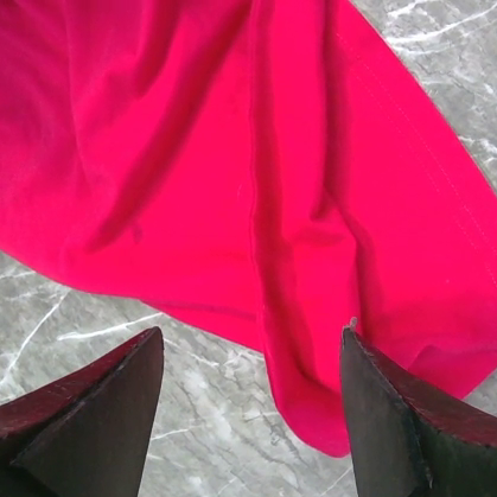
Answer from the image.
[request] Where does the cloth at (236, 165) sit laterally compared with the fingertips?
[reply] left 1.1 centimetres
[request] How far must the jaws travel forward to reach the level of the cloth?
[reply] 13.2 centimetres
